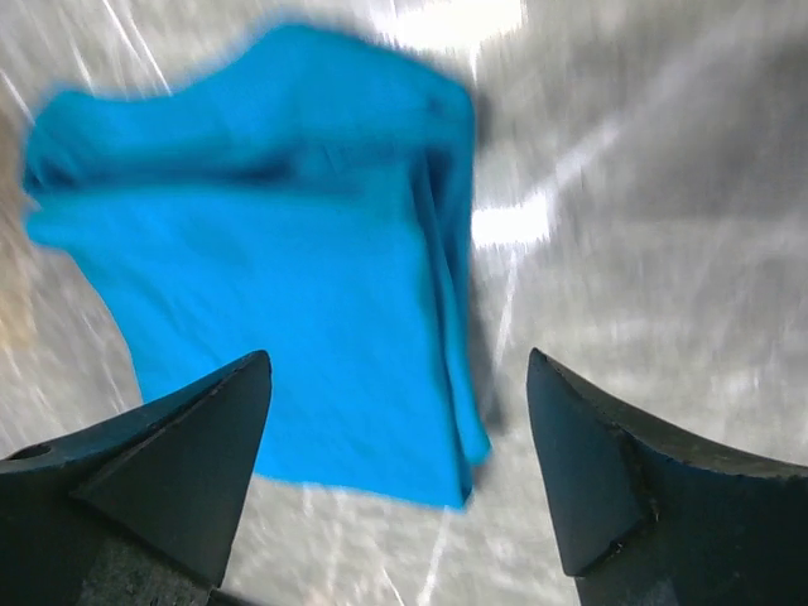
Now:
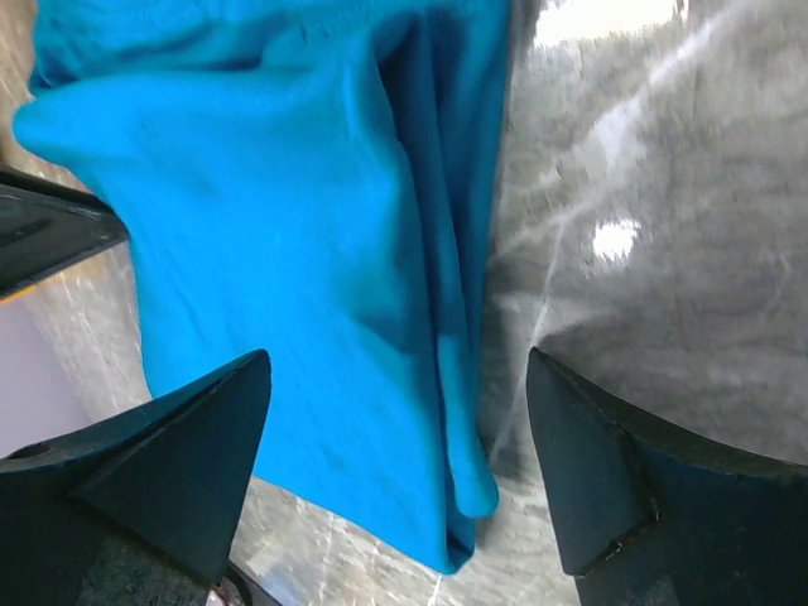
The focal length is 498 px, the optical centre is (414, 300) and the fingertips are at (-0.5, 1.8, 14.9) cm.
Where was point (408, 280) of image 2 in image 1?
[428, 309]
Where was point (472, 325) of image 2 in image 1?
[464, 332]
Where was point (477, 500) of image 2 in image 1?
[482, 449]
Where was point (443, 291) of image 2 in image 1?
[448, 312]
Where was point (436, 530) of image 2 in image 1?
[456, 479]
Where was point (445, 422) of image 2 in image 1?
[453, 402]
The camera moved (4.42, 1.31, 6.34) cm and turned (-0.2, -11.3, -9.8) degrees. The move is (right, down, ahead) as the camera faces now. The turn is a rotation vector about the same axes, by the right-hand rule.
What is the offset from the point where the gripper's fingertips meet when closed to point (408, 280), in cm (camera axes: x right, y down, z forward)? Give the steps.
Match in image 1: (428, 309)
Lens distortion: small
Corrected for the turn = (428, 309) rotated by (0.2, 11.3, 9.8) degrees = (526, 318)
Shift in x = 526 - 408 = 118 px
Pixels from centre = 526 - 414 = 112 px
Depth = (focal length * move right - pixels from centre * move ahead) / shift = (498 * 4.42 - 112 * 6.34) / 118 = (2201.16 - 710.08) / 118 = 1491.08 / 118 = 12.6 cm
Right of the camera = (x - centre x) * depth / focal length = (408 - 414) * 12.6 / 498 = -0.2 cm
Down from the camera = (y - centre y) * depth / focal length = (280 - 300) * 12.6 / 498 = -0.5 cm
Offset = (right, down, depth) - fingertips = (-0.2, -0.5, 12.6) - (-0.5, 1.8, 14.9) = (0.3, -2.3, -2.3) cm
Between the fingers? no
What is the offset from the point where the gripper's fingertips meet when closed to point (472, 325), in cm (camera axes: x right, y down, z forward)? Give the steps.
Match in image 1: (464, 332)
Lens distortion: small
Corrected for the turn = (464, 332) rotated by (0.2, 11.3, 9.8) degrees = (560, 348)
Shift in x = 560 - 472 = 88 px
Pixels from centre = 560 - 414 = 146 px
Depth = (focal length * move right - pixels from centre * move ahead) / shift = (498 * 4.42 - 146 * 6.34) / 88 = (2201.16 - 925.64) / 88 = 1275.52 / 88 = 14.5 cm
Right of the camera = (x - centre x) * depth / focal length = (472 - 414) * 14.5 / 498 = 1.7 cm
Down from the camera = (y - centre y) * depth / focal length = (325 - 300) * 14.5 / 498 = 0.7 cm
Offset = (right, down, depth) - fingertips = (1.7, 0.7, 14.5) - (-0.5, 1.8, 14.9) = (2.2, -1.1, -0.4) cm
Between the fingers? maybe
